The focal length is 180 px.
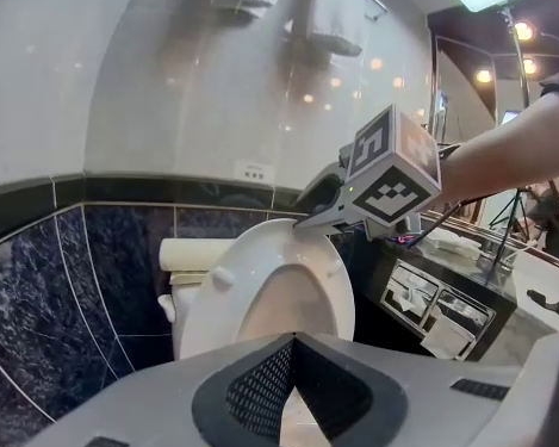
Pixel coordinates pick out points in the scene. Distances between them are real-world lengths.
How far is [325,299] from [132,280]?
1.565 feet

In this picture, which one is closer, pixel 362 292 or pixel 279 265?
pixel 279 265

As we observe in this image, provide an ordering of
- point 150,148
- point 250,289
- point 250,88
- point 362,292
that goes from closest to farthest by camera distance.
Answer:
point 250,289
point 150,148
point 250,88
point 362,292

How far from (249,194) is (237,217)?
0.212 feet

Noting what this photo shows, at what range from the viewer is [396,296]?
0.45 metres

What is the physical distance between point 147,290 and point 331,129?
2.234 feet

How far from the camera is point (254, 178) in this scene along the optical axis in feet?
1.47

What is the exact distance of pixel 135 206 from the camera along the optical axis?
0.36m

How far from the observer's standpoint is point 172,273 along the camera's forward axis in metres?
0.36

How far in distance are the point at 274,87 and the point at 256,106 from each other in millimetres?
71

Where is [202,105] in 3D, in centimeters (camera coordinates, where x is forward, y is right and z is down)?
(35.7, -17.4, -26.4)

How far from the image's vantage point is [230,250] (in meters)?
0.27

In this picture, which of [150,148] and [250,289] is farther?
[150,148]

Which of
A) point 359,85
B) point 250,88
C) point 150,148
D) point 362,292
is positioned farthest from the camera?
point 362,292

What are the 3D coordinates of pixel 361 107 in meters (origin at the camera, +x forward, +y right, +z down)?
(0.504, 0.257, -0.381)

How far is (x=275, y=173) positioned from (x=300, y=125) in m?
0.15

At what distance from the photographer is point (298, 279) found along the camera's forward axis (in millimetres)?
303

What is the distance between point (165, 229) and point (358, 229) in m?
0.61

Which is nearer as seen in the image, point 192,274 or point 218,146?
point 192,274

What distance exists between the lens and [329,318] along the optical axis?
309mm

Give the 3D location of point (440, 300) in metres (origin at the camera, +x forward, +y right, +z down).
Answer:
(0.340, 0.418, 0.195)

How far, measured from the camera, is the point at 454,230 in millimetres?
635

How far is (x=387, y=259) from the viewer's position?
1.677 feet
